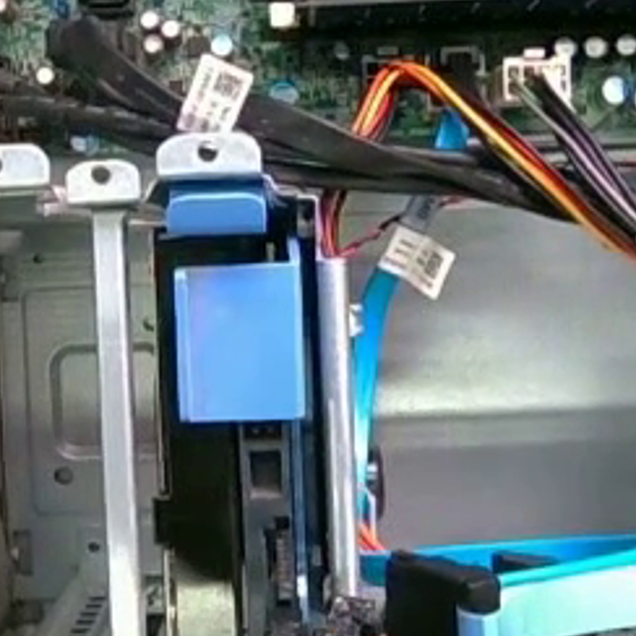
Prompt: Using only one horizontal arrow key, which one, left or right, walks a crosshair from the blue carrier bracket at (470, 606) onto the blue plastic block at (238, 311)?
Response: left

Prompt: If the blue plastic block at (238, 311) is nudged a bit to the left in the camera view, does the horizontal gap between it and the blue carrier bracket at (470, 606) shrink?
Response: no

